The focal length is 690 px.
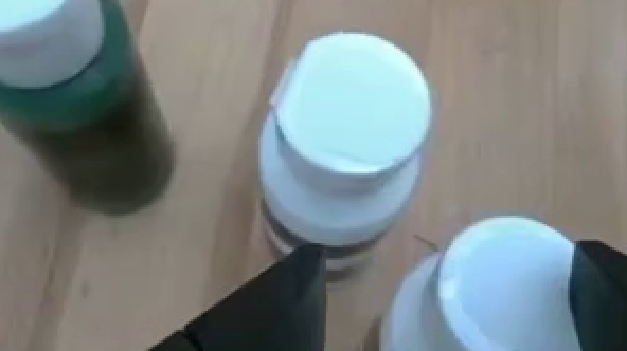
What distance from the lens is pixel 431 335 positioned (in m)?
0.105

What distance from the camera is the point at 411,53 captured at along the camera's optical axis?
0.213 metres

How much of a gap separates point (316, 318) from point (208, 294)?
10.0 centimetres

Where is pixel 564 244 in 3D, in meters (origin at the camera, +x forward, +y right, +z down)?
(0.104, 0.039, 0.011)

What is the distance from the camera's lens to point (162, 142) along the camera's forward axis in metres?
0.179

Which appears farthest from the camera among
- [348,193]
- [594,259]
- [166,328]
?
[166,328]

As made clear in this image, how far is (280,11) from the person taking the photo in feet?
0.705

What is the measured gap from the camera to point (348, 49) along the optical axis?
113mm

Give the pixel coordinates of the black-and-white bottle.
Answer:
(467, 324)

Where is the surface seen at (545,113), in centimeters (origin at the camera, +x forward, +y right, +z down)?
(20.9, 7.3, -2.0)

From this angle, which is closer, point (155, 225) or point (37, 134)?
point (37, 134)

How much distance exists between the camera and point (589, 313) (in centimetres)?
9.4

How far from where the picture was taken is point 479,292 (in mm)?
100

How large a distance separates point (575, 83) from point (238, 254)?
0.117m

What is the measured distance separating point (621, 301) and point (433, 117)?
0.129 m

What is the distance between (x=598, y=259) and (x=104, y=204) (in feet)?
0.424

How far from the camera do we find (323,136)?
11.1cm
